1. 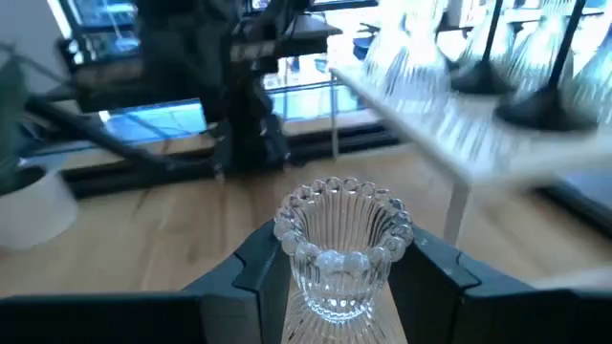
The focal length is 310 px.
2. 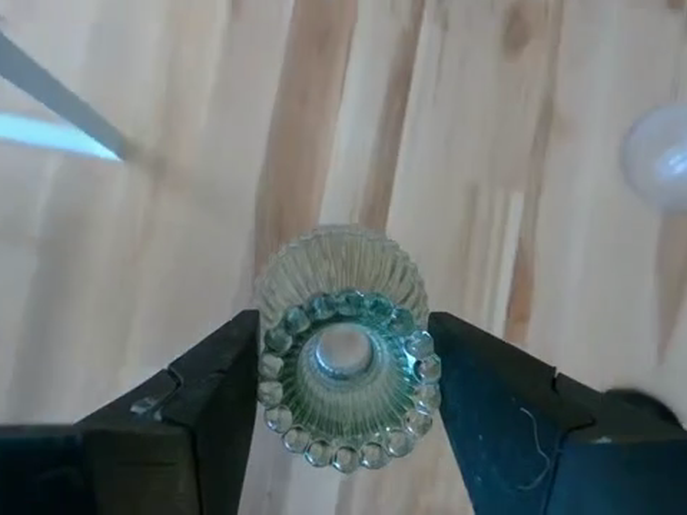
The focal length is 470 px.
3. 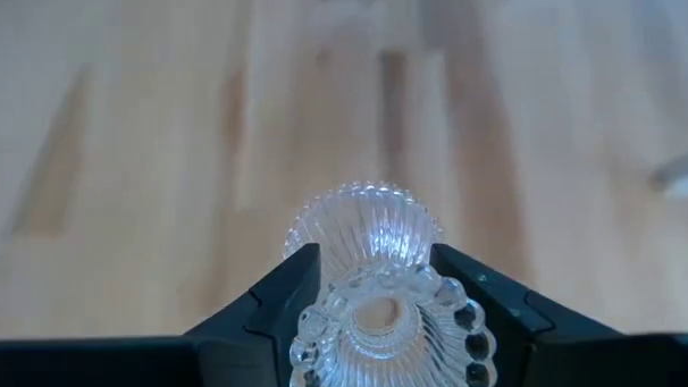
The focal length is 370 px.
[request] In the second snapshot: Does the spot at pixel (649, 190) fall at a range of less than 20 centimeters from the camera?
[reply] Nope
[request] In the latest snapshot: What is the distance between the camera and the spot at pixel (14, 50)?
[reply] Roughly 23.7 centimeters from the viewpoint.
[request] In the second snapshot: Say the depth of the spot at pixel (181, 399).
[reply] I'd say 6.4 centimeters.
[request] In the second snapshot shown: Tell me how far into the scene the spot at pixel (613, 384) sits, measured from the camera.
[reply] 32.1 centimeters from the camera.
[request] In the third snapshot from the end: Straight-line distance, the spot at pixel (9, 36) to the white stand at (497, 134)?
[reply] roughly 350.1 centimeters
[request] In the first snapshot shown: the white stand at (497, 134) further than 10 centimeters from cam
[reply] Yep
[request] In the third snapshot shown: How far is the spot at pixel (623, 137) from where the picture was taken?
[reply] Somewhere near 23.6 centimeters.
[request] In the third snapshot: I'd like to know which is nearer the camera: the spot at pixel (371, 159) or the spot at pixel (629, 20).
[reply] Should be the spot at pixel (371, 159).
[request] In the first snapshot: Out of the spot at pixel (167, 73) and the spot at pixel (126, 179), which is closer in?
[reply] It looks like the spot at pixel (167, 73) is nearer.
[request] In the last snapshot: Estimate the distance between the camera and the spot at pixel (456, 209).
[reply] Its depth is about 21.9 centimeters.
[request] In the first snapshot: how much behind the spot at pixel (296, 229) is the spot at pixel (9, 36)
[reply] Close to 233.5 centimeters.
